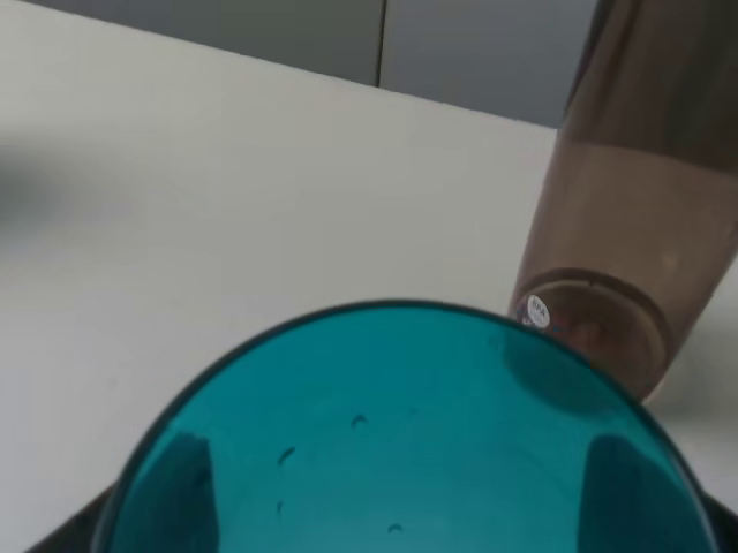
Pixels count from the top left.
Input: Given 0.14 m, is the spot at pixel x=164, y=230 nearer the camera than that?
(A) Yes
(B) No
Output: B
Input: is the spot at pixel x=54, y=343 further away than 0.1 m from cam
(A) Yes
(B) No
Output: A
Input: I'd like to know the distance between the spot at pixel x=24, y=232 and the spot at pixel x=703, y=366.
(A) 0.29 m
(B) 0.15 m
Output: A
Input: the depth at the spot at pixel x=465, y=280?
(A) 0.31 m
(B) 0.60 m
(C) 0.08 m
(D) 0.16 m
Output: A
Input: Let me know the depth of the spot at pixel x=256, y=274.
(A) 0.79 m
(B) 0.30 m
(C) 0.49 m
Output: B
